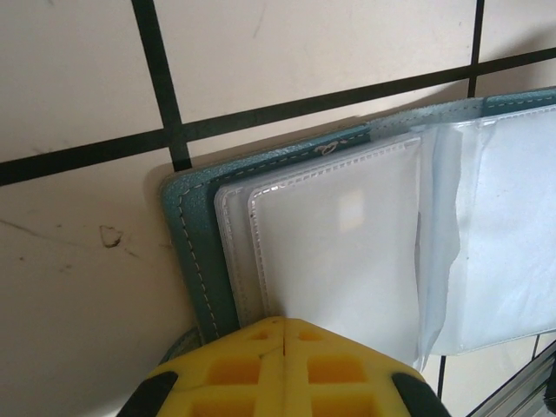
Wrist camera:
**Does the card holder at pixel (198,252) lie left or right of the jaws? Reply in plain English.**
The side of the gripper that the card holder at pixel (198,252) is on is the left.

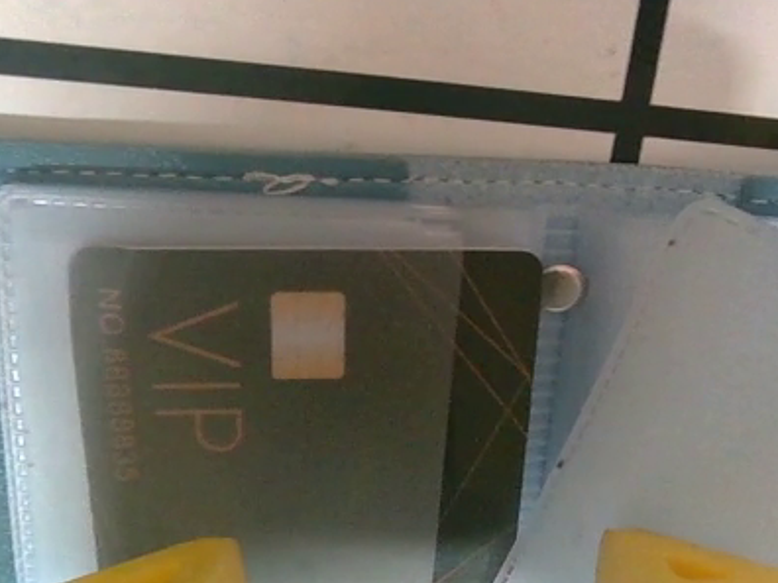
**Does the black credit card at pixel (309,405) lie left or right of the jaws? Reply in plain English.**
The side of the gripper that the black credit card at pixel (309,405) is on is the left.

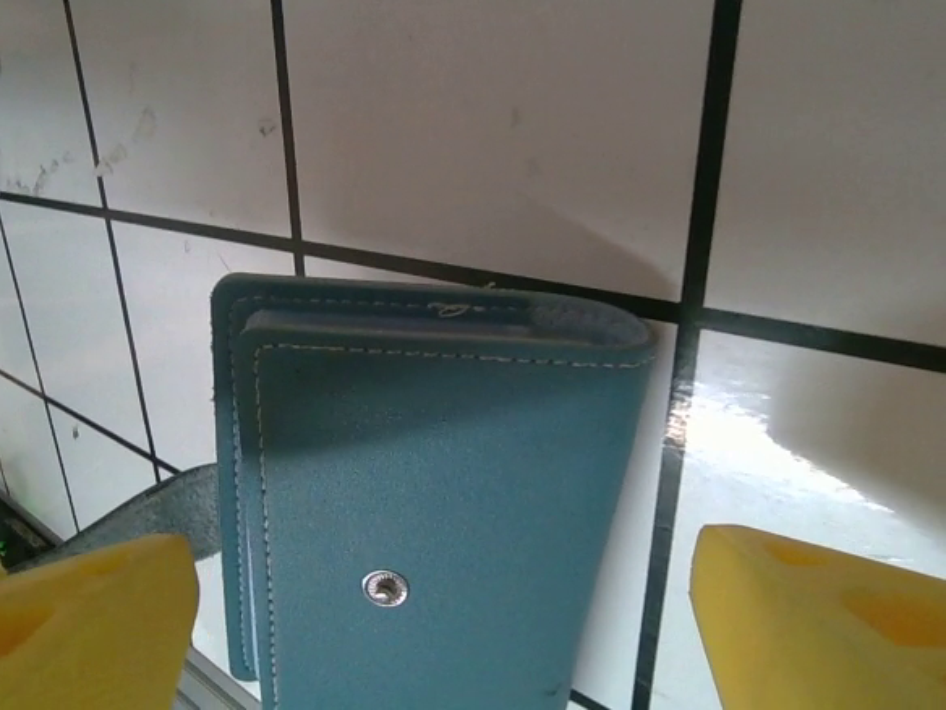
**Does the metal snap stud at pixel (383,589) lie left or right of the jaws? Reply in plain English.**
The side of the gripper that the metal snap stud at pixel (383,589) is on is the left.

